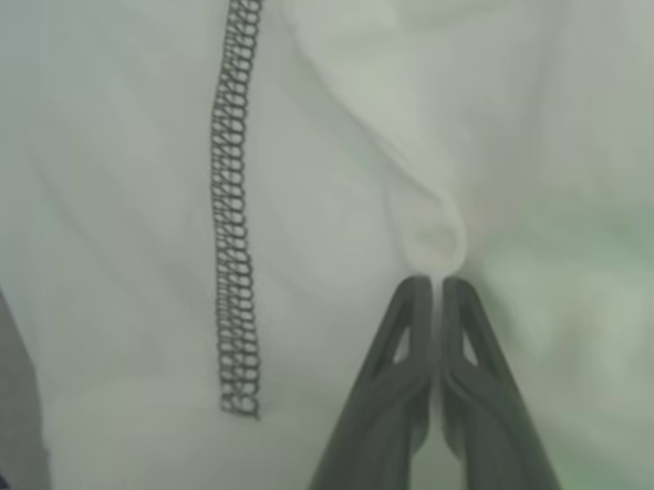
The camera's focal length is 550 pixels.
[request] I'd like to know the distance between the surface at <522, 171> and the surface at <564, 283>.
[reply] 0.9 in
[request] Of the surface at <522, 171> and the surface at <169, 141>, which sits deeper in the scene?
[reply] the surface at <169, 141>
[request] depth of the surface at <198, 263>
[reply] 4.6 in
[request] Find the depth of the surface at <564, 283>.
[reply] 3.6 in
